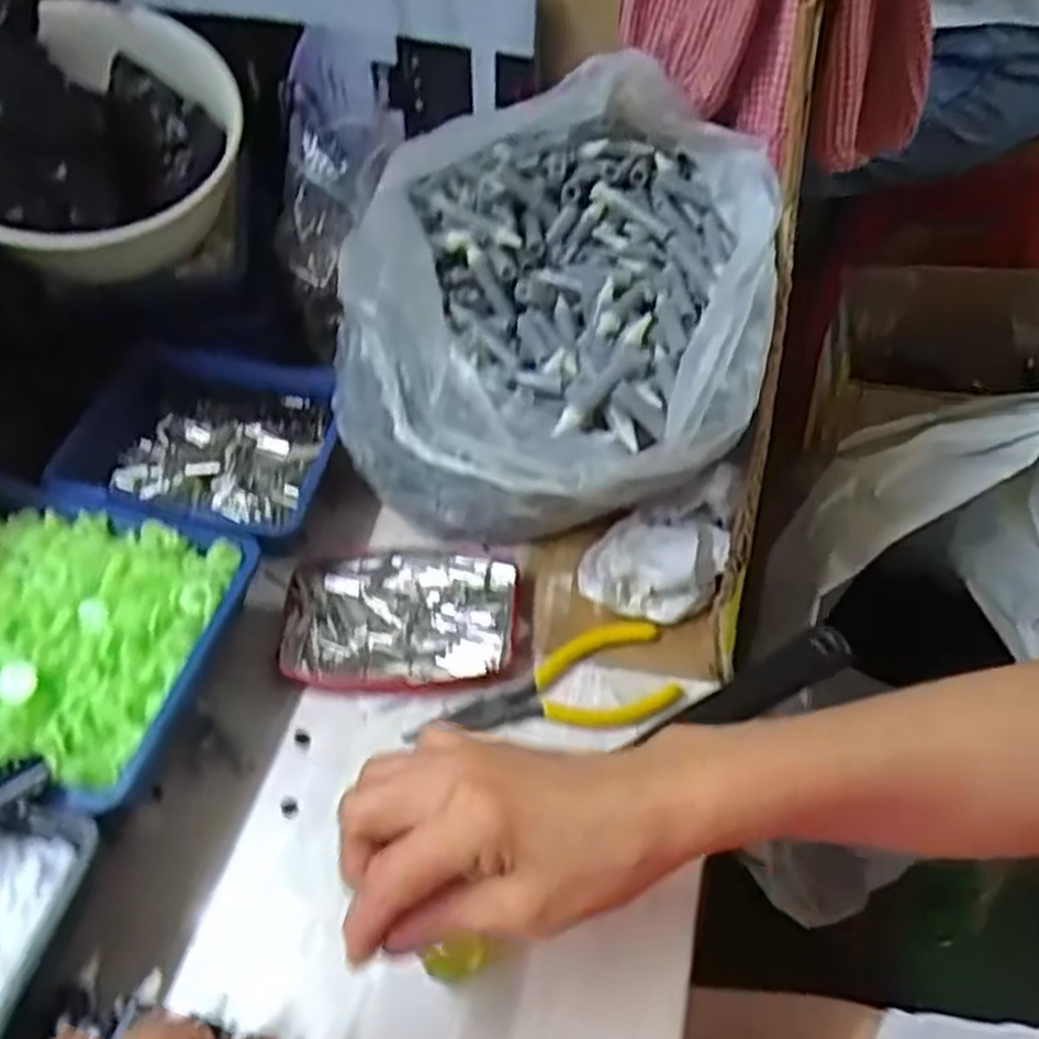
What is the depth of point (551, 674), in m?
0.41
